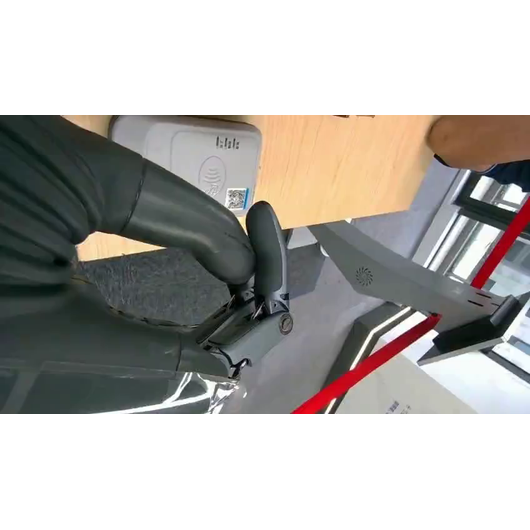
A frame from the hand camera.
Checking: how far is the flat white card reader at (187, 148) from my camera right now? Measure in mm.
Around 218 millimeters.
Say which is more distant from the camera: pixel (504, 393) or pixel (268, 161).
Pixel (504, 393).
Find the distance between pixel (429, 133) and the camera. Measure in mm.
Around 491 millimeters.
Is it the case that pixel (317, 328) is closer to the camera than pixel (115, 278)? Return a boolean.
False
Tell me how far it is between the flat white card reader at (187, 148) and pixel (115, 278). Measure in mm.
Around 1024 millimeters.
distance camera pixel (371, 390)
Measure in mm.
Around 3253 millimeters.
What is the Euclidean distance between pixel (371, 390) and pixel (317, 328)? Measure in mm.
Around 1379 millimeters.
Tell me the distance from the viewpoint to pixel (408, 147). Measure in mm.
Around 476 millimeters.
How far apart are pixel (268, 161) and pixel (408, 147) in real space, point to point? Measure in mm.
Around 315 millimeters.
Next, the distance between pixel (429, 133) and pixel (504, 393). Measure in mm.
Around 3488 millimeters.
